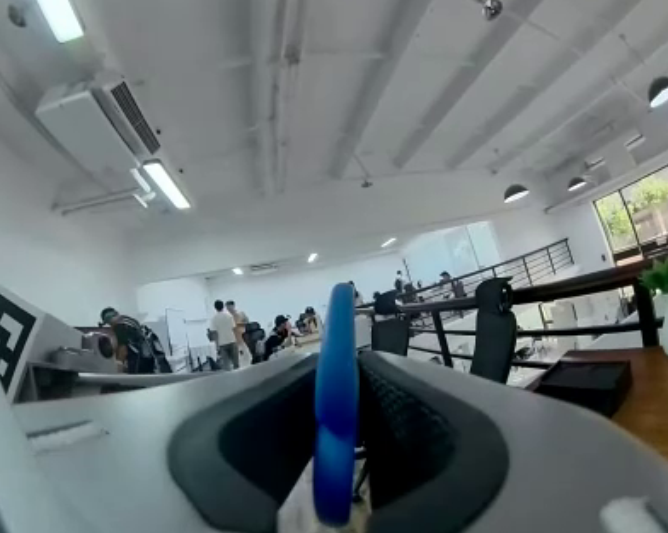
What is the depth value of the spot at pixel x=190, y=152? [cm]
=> 307.4
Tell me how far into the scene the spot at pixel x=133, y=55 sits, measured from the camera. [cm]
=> 148.7
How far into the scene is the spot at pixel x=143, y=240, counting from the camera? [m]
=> 4.224
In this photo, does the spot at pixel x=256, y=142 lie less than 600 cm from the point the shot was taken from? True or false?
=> true
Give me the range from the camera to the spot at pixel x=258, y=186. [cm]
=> 453.4
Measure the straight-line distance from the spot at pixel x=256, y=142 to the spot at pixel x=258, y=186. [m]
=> 1.288
